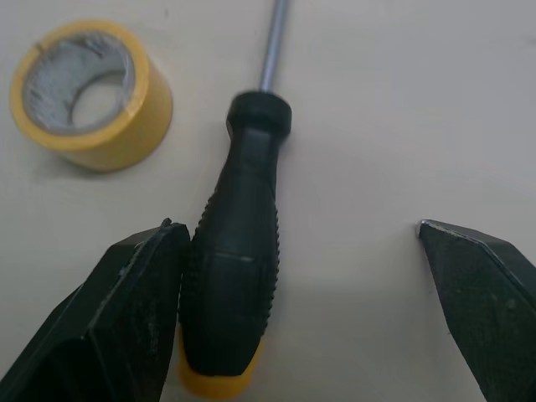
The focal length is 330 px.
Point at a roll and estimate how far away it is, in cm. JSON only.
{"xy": [82, 52], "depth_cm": 10.8}
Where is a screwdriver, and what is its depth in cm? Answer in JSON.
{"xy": [229, 274], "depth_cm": 8.1}
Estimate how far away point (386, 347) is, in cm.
9.0
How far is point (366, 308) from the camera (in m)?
0.094
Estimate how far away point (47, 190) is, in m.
0.112
